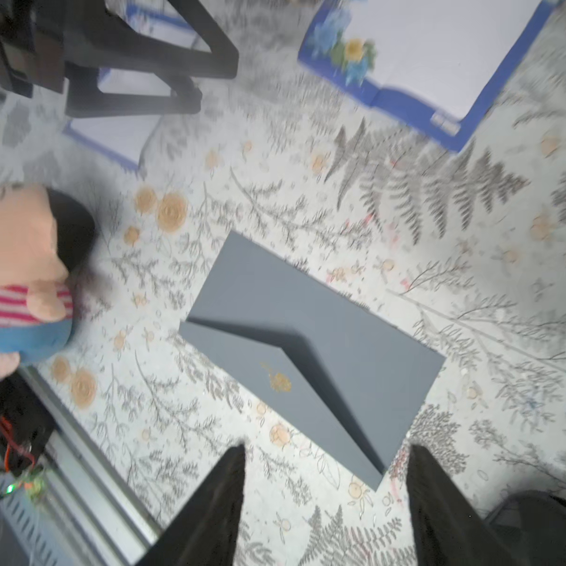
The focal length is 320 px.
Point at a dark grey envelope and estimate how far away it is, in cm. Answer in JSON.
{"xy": [269, 323], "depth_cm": 28.5}
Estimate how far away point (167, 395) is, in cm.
31.1
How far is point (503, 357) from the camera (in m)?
0.23
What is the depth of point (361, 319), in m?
0.26
